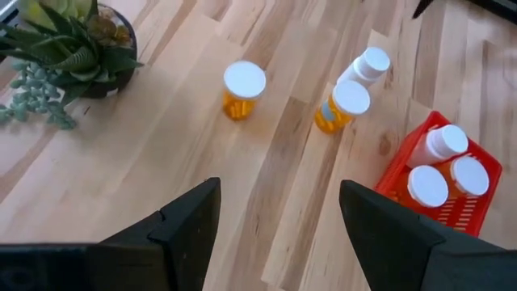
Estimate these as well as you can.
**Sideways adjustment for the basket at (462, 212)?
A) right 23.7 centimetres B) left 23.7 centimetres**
A) right 23.7 centimetres

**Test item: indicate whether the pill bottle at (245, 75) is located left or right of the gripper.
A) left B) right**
A) left

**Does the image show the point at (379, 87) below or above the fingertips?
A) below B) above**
B) above

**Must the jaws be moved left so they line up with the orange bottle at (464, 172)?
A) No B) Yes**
A) No

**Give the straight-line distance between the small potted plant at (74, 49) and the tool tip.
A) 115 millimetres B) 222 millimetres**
B) 222 millimetres

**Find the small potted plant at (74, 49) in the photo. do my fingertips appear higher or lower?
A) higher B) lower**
B) lower

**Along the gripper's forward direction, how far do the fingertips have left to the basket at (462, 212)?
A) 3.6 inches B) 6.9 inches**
B) 6.9 inches

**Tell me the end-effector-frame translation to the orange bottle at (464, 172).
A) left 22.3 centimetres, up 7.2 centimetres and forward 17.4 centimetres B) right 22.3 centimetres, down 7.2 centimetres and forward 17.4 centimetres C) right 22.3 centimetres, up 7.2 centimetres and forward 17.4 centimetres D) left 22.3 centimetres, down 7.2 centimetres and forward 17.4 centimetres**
B) right 22.3 centimetres, down 7.2 centimetres and forward 17.4 centimetres

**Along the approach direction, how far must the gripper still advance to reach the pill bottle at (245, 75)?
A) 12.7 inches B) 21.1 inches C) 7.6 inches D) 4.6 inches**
C) 7.6 inches

